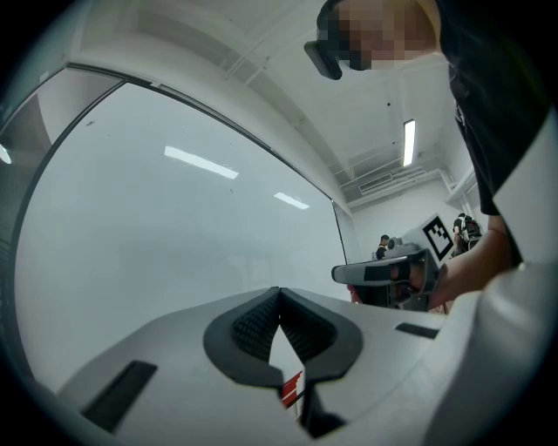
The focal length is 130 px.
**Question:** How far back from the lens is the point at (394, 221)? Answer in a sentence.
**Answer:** The estimated depth of the point at (394, 221) from the camera is 289.6 centimetres.

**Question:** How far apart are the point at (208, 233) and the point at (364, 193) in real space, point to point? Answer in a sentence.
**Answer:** distance from the point at (208, 233) to the point at (364, 193) is roughly 398.4 centimetres

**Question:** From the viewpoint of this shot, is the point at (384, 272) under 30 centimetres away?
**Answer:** Yes

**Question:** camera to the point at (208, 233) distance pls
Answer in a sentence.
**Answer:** The distance from the camera to the point at (208, 233) is 23.9 centimetres.

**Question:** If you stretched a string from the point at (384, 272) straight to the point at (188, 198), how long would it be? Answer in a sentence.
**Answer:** Measured point to point, the point at (384, 272) and the point at (188, 198) are 34.4 centimetres apart.

